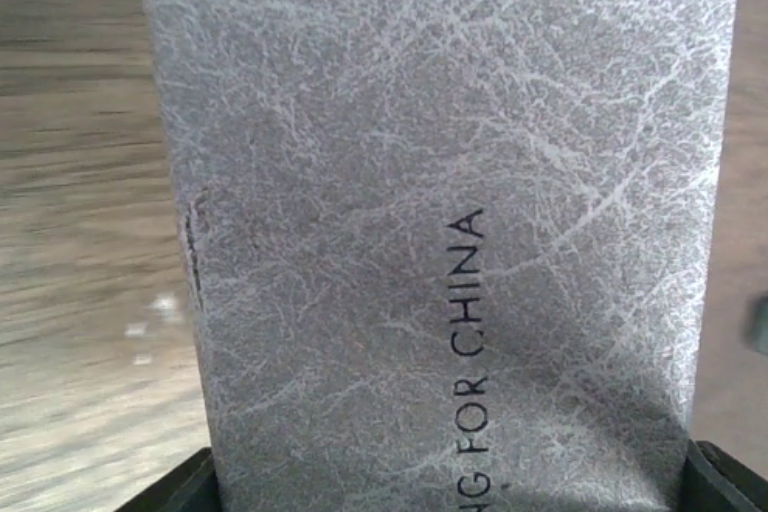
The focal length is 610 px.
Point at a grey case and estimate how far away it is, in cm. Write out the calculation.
Pixel: (444, 93)
Edge pixels: (185, 252), (706, 252)
Apparent size = 706 - 185 = 521 px
Real size ≈ 6.3 cm
Depth = focal length × real size / apparent size = 610 × 6.3 / 521 = 7.4 cm
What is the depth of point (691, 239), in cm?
7.5
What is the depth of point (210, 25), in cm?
6.4
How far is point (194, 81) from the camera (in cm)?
6.5
